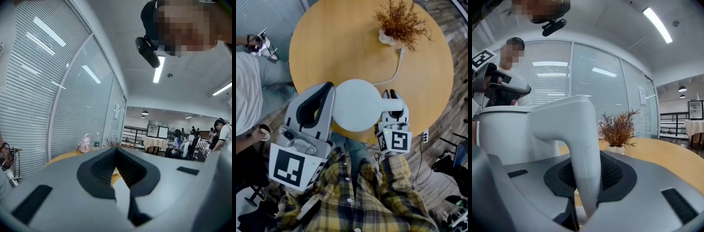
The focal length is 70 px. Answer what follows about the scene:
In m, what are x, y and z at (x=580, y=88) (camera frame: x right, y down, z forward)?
(-0.104, -0.372, 0.893)

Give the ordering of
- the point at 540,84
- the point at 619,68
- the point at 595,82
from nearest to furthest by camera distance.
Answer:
the point at 540,84 → the point at 595,82 → the point at 619,68

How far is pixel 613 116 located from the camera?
105.8 centimetres

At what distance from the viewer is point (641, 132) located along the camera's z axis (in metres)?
1.385

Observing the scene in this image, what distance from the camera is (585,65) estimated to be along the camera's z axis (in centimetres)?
92.6

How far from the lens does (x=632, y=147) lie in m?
0.396

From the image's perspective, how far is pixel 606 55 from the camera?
3.587 feet

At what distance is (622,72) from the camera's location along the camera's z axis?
121.7 centimetres

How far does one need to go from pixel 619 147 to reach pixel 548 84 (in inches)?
37.91

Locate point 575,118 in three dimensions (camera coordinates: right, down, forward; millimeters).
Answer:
(-12, 2, 61)

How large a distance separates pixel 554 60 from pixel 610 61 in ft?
3.363

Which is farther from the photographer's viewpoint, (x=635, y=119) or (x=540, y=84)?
(x=635, y=119)

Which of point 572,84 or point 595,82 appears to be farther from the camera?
point 595,82

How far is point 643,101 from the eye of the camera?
4.811 feet

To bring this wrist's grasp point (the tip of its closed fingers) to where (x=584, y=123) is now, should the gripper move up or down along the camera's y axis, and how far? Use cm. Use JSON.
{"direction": "up", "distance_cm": 4.6}

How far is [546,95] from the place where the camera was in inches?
29.36

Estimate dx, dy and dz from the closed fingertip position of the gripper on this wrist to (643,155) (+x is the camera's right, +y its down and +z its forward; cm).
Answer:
(29.0, 15.9, 15.7)

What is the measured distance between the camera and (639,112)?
1.368 meters

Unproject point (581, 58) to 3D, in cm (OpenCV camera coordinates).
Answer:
(-11.7, -92.3, 90.7)

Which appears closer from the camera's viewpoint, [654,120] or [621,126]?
[621,126]

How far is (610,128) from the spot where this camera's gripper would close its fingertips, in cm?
24.4

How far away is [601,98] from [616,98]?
0.301 meters

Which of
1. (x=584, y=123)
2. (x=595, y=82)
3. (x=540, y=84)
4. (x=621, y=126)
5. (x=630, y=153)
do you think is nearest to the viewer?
(x=584, y=123)

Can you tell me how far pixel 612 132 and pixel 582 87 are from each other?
78.1 centimetres

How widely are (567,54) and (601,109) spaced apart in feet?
3.311

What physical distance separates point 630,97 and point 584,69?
3.465 ft

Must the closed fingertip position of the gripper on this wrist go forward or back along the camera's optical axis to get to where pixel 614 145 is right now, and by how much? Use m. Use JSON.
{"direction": "forward", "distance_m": 0.201}
